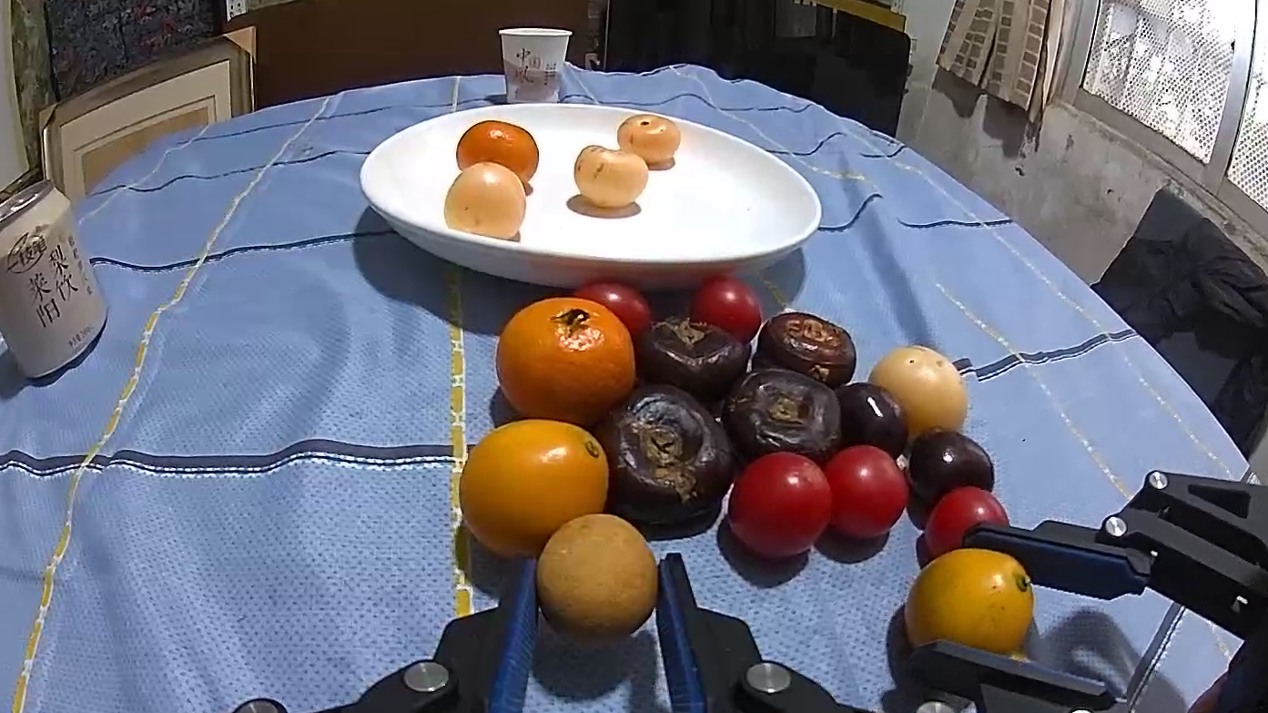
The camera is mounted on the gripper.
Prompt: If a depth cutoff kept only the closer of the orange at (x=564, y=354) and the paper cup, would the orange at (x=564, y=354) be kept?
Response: Yes

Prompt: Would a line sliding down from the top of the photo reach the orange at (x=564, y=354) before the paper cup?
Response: No

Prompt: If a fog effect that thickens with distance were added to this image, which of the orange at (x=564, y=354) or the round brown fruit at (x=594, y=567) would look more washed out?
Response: The orange

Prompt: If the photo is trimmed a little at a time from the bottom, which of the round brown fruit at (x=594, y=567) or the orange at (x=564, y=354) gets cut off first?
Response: The round brown fruit

